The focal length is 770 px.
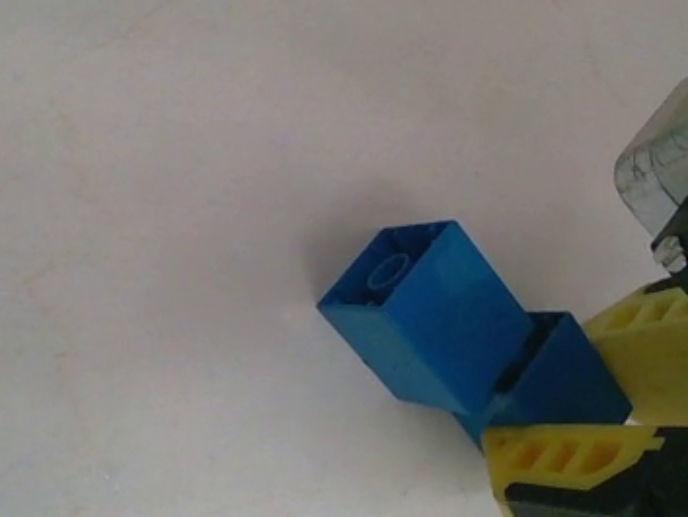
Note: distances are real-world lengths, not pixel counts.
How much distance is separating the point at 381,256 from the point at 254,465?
0.066 meters

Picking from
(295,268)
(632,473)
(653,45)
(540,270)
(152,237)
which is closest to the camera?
(632,473)

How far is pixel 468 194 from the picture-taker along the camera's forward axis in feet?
0.779

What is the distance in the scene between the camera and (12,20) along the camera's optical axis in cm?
16.9

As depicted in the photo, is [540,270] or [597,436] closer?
[597,436]

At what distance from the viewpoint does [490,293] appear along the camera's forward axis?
7.83 inches

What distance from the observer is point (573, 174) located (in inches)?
10.29

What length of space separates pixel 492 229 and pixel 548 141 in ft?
0.127

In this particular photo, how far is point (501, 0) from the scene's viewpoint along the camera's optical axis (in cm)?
24.7

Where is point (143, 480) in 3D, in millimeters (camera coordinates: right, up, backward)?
(-48, -54, -182)

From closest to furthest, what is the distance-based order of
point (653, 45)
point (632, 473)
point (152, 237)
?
point (632, 473) → point (152, 237) → point (653, 45)

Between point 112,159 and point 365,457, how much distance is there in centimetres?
10.6

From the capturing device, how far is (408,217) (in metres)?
0.226

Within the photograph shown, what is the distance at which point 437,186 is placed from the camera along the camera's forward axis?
0.759 ft

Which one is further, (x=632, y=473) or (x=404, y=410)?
(x=404, y=410)

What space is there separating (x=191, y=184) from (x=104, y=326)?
0.041 m

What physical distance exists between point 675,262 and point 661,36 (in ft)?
0.579

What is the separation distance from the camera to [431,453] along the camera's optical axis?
227 mm

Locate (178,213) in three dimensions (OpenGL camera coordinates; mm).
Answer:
(-41, 11, -189)

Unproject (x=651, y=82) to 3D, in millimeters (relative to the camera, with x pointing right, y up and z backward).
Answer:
(111, 63, -284)

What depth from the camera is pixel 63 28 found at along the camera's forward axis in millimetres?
175

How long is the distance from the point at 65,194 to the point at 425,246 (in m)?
0.090

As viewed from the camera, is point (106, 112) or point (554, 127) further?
point (554, 127)
